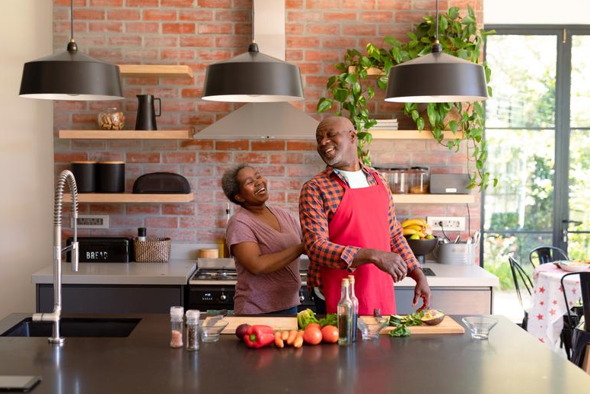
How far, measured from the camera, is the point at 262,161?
15.6 ft

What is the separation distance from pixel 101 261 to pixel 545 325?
2.80m

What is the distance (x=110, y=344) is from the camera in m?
2.51

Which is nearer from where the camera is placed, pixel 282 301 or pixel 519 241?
pixel 282 301

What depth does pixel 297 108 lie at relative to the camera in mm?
4590

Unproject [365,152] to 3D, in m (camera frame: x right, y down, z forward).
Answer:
(0.45, -0.28, 4.55)

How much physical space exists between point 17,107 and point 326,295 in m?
2.53

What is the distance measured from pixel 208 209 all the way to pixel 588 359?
2.45 meters

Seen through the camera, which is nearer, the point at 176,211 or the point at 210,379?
the point at 210,379

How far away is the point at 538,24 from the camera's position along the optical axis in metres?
5.69

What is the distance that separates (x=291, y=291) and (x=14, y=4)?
2.62m

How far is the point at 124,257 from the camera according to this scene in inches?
178

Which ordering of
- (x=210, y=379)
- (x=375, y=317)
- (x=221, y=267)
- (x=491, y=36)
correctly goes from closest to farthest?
1. (x=210, y=379)
2. (x=375, y=317)
3. (x=221, y=267)
4. (x=491, y=36)

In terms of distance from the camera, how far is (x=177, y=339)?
2.45 meters

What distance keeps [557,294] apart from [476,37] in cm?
167

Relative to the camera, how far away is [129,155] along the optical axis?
4753 millimetres

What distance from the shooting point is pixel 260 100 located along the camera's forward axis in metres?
2.75

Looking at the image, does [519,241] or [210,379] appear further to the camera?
[519,241]

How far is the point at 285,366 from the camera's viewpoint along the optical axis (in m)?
2.24

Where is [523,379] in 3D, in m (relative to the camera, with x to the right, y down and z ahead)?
(0.67, 0.54, 2.13)

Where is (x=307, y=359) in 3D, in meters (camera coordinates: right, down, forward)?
(0.04, 0.52, 2.32)

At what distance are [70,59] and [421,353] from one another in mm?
1543

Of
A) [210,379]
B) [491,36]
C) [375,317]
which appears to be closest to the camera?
[210,379]
